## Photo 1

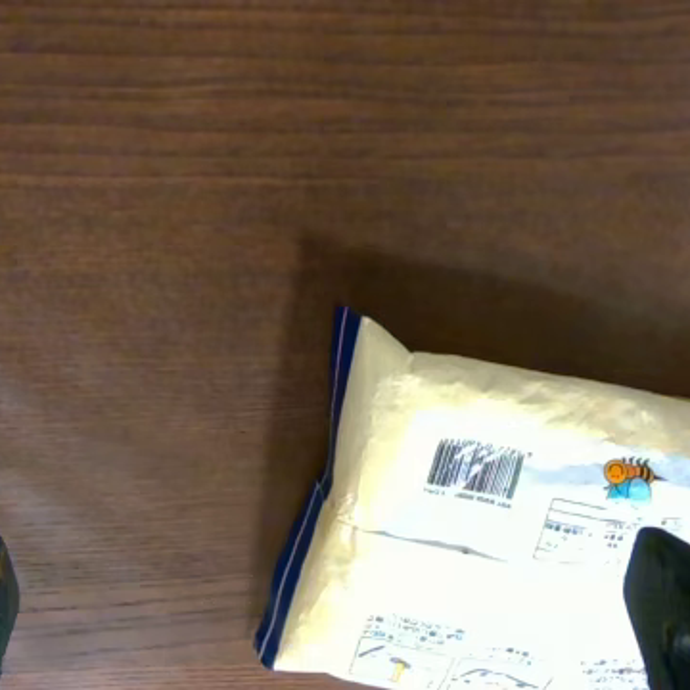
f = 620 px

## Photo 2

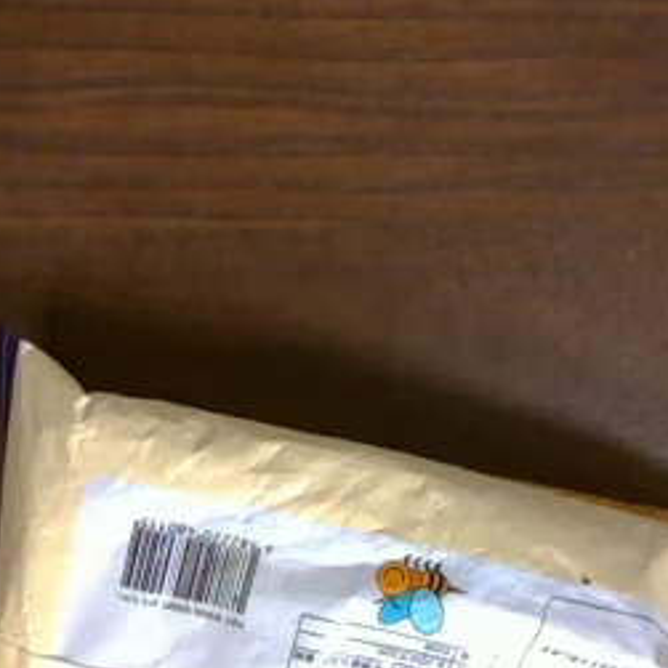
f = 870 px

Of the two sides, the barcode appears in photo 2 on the left.
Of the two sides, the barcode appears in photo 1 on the right.
